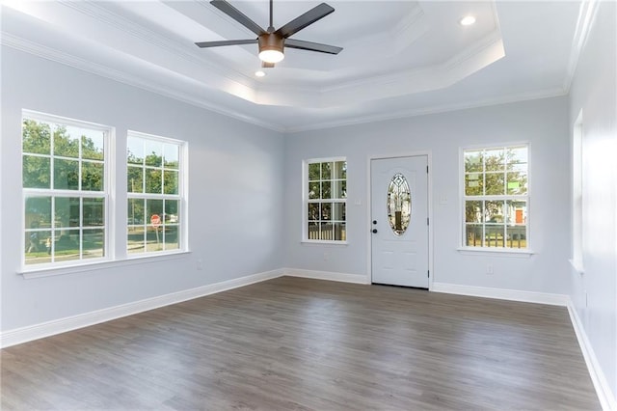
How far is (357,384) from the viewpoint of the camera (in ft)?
8.66

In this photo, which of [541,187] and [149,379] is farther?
[541,187]

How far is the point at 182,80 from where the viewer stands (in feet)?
14.8

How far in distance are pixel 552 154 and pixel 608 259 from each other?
10.3ft

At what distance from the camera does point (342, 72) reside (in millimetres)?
4977

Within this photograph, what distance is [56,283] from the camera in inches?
148

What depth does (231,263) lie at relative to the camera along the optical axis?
234 inches

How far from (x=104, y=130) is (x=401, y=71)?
12.3 feet

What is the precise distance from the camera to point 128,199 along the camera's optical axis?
4.52 metres

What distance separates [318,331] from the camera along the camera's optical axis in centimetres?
381

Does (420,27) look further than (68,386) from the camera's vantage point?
Yes

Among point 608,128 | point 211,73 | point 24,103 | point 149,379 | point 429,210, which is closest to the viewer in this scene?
point 608,128

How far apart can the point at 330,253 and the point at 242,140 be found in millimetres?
2488

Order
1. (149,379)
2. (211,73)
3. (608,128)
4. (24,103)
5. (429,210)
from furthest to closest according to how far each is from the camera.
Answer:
(429,210) → (211,73) → (24,103) → (149,379) → (608,128)

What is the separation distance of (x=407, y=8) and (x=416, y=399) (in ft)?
11.4

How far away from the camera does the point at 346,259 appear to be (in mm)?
6484

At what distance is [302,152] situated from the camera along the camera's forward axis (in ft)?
22.9

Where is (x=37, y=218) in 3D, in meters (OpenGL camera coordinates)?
(-2.68, -0.13, -3.67)

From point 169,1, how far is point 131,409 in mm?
3268

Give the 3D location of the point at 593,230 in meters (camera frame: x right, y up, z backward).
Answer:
(2.14, -0.18, -2.79)

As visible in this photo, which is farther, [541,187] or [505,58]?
[541,187]

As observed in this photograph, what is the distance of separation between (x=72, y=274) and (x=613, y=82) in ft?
15.7

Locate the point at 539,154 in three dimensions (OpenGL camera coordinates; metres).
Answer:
(3.09, 0.68, -4.97)
